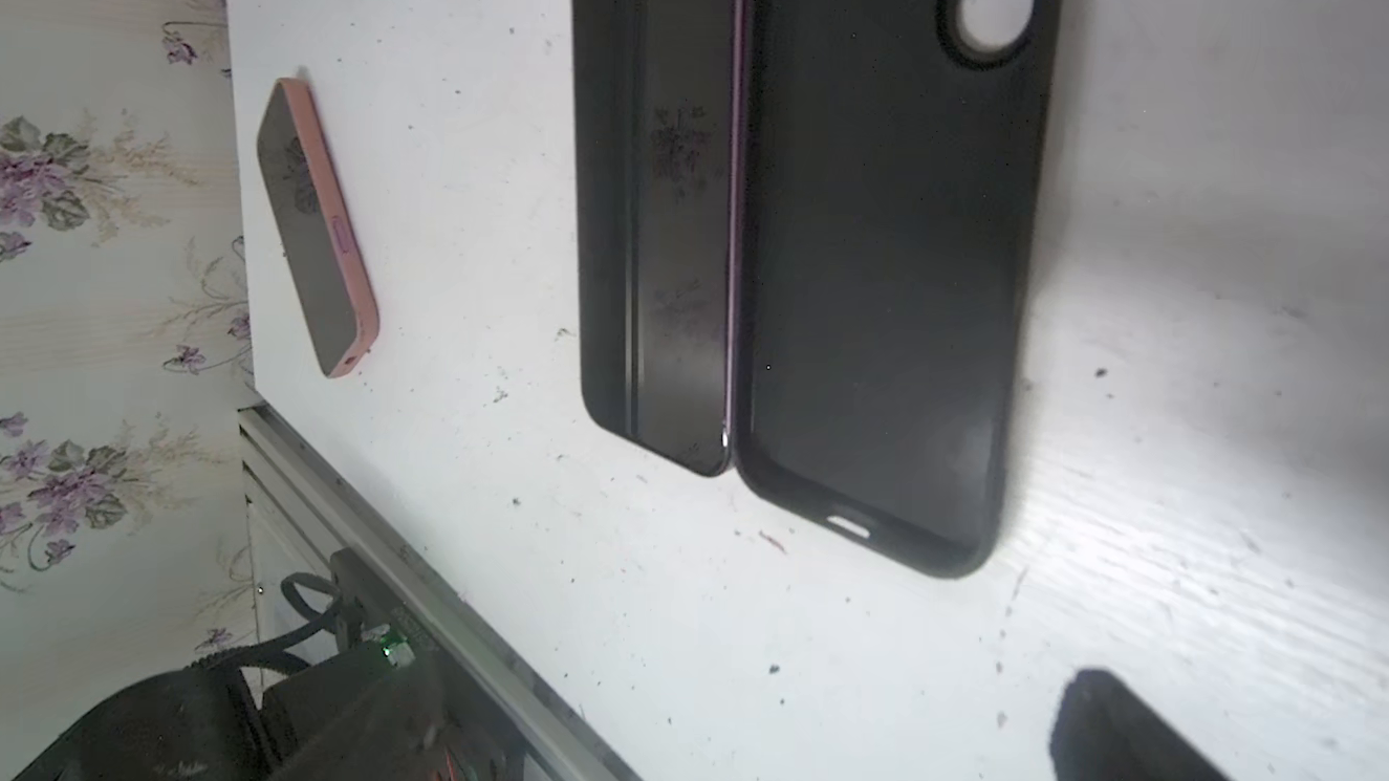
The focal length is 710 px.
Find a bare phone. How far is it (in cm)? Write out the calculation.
Pixel: (319, 243)
Edges: (272, 93), (356, 363)
Apparent size = sqrt((356 - 272)**2 + (363 - 93)**2) = 283 px
Physical size ~ 15.4 cm
Depth = focal length * physical size / apparent size = 710 * 15.4 / 283 = 38.6 cm
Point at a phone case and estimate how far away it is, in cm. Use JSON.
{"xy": [891, 156], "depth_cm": 16.1}
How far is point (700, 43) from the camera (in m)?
0.19
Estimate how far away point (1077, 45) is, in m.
0.14
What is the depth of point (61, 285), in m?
0.48
